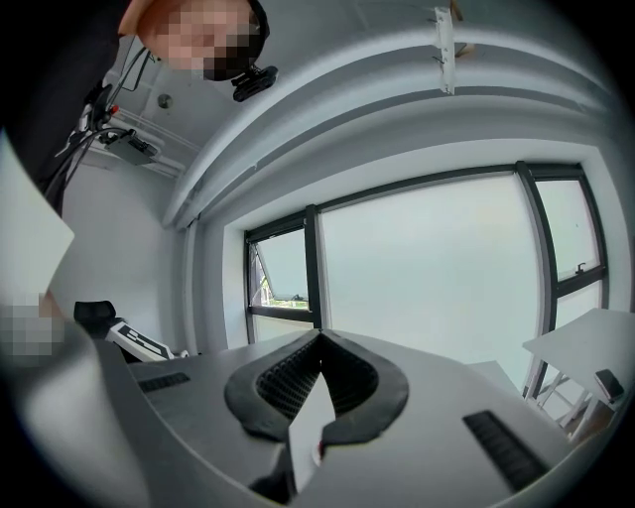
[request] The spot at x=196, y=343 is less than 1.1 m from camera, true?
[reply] nope
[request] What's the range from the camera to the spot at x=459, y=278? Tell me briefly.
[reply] I'd say 0.71 m.
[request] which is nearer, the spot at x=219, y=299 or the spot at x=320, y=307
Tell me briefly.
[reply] The spot at x=320, y=307, it seems.
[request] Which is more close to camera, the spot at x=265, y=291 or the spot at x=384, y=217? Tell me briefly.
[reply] The closer one is the spot at x=384, y=217.
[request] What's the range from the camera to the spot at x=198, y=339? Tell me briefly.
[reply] 1.46 m or so.
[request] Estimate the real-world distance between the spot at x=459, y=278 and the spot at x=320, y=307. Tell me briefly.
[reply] Roughly 0.93 m.
